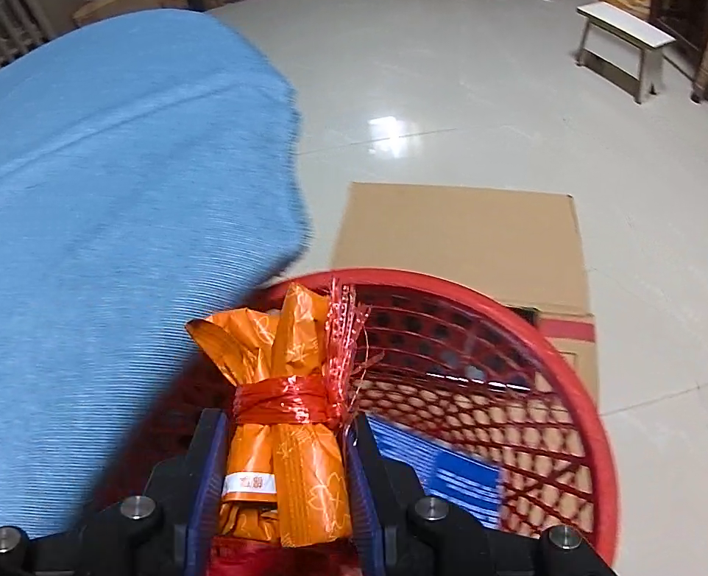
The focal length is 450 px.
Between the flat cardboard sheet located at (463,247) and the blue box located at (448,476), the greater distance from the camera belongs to the flat cardboard sheet.
